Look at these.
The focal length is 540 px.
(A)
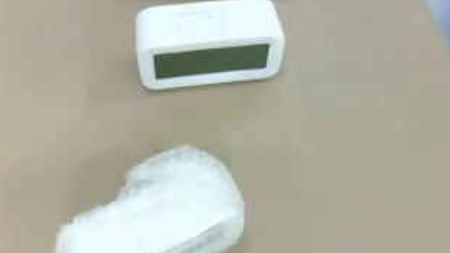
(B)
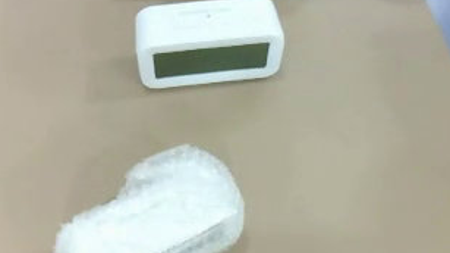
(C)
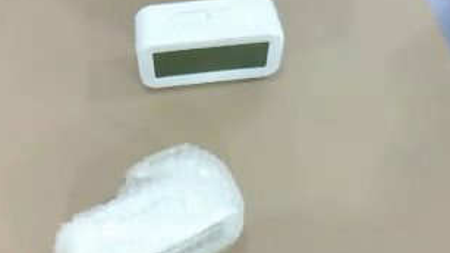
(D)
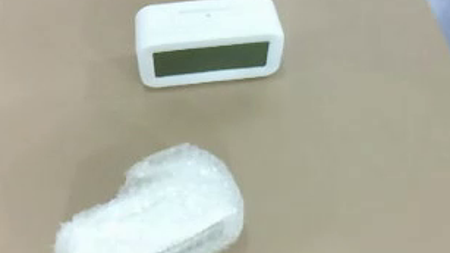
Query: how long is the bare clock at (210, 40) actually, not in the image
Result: About 5.3 inches.
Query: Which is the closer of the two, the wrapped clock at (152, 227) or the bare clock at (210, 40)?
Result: The wrapped clock.
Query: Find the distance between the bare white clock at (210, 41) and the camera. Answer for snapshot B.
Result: About 18.5 inches.
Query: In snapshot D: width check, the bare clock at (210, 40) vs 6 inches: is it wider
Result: No.
